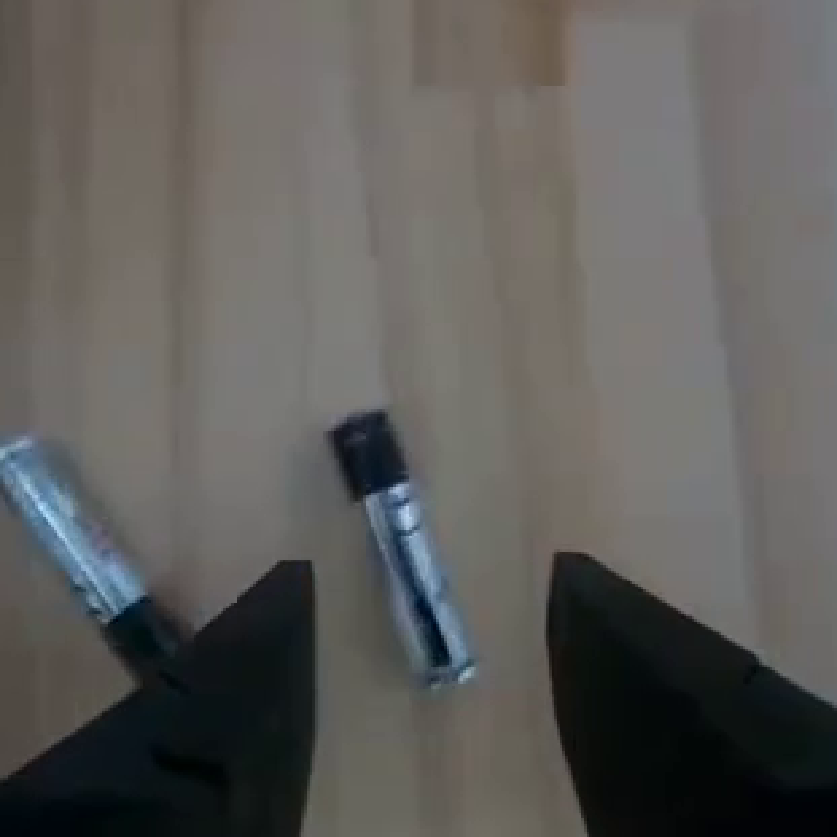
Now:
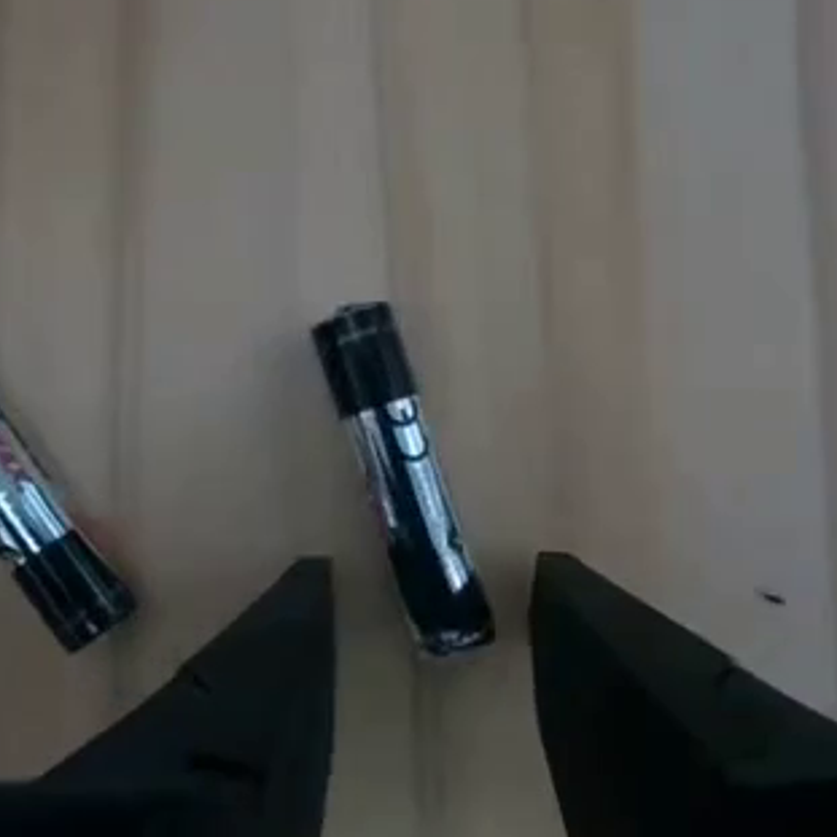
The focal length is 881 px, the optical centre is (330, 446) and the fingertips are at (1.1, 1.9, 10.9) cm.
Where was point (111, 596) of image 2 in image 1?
[174, 646]
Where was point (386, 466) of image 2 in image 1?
[387, 540]
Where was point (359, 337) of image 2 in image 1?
[365, 438]
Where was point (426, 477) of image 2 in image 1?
[418, 546]
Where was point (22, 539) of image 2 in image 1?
[107, 603]
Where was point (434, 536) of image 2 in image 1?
[427, 593]
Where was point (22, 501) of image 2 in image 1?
[107, 573]
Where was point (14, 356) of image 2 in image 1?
[100, 462]
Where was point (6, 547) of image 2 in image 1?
[95, 610]
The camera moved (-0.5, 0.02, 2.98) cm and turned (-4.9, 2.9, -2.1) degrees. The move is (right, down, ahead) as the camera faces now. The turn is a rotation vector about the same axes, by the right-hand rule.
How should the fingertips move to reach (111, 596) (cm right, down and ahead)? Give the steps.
Match in image 1: (174, 646)
Lens distortion: small
Corrected for the turn = (174, 646) rotated by (4.9, -2.9, 2.1) degrees = (124, 563)
Parallax in y = 563 − 596 = -33 px
Pixels from centre = 563 − 446 = 117 px
Depth = (focal length × move down − pixels from centre × move ahead) ÷ parallax = (881 × 0.02 − 117 × 2.98) ÷ (-33) = (17.62 − 348.66) ÷ (-33) = -331.04 ÷ (-33) = 10.0 cm
Right of the camera = (x − centre x) × depth ÷ focal length = (111 − 330) × 10.0 ÷ 881 = -2.5 cm
Down from the camera = (y − centre y) × depth ÷ focal length = (596 − 446) × 10.0 ÷ 881 = 1.7 cm
Offset = (right, down, depth) − fingertips = (-2.5, 1.7, 10.0) − (1.1, 1.9, 10.9) = (-3.6, -0.2, -0.9) cm
Between the fingers? maybe
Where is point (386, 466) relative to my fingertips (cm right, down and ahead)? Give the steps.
Match in image 1: (387, 540)
Lens distortion: small
Corrected for the turn = (387, 540) rotated by (4.9, -2.9, 2.1) degrees = (340, 465)
Parallax in x = 340 − 386 = -46 px
Pixels from centre = 340 − 330 = 10 px
Depth = (focal length × move right − pixels from centre × move ahead) ÷ parallax = (881 × (-0.5) − 10 × 2.98) ÷ (-46) = (-440.5 − 29.8) ÷ (-46) = -470.3 ÷ (-46) = 10.2 cm
Right of the camera = (x − centre x) × depth ÷ focal length = (386 − 330) × 10.2 ÷ 881 = 0.6 cm
Down from the camera = (y − centre y) × depth ÷ focal length = (466 − 446) × 10.2 ÷ 881 = 0.2 cm
Offset = (right, down, depth) − fingertips = (0.6, 0.2, 10.2) − (1.1, 1.9, 10.9) = (-0.5, -1.7, -0.7) cm
Between the fingers? maybe
